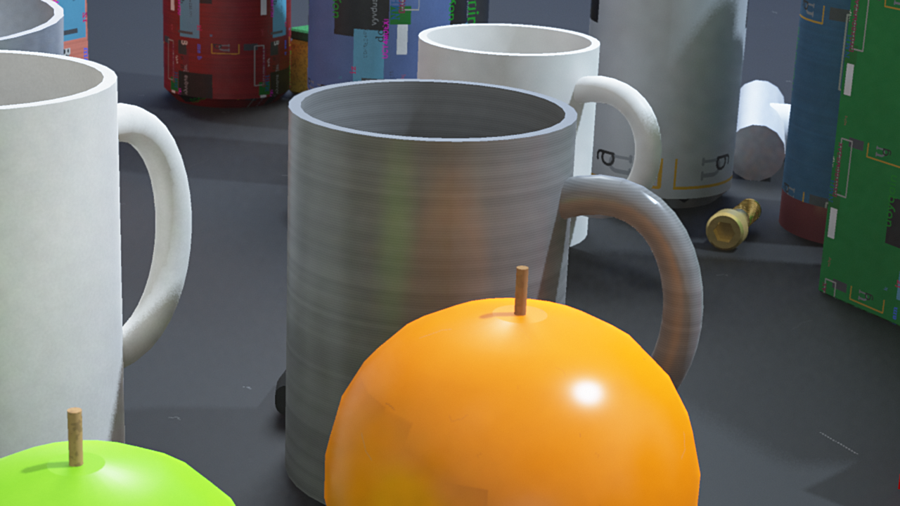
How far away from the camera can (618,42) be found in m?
0.681

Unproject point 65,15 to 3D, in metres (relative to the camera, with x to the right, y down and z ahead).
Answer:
(-0.168, -0.104, 0.708)

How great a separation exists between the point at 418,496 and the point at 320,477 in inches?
4.07

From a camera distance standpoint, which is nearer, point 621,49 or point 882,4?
point 882,4

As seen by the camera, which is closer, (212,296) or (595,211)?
(595,211)

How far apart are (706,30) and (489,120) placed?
255mm

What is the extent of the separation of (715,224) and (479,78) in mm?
113

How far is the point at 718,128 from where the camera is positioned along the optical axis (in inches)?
27.19

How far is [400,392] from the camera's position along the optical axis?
324 mm

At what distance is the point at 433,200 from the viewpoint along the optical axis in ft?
1.250

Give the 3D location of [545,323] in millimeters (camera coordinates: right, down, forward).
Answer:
(20, 15, 333)

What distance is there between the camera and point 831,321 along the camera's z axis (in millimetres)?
566

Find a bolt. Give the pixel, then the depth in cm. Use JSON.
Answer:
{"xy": [733, 224], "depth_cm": 63.8}

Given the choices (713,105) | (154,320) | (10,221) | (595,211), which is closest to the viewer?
(10,221)

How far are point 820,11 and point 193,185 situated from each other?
0.275m

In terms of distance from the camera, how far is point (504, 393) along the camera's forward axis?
31.5cm

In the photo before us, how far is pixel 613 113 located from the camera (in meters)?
0.690

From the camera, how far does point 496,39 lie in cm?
67.1
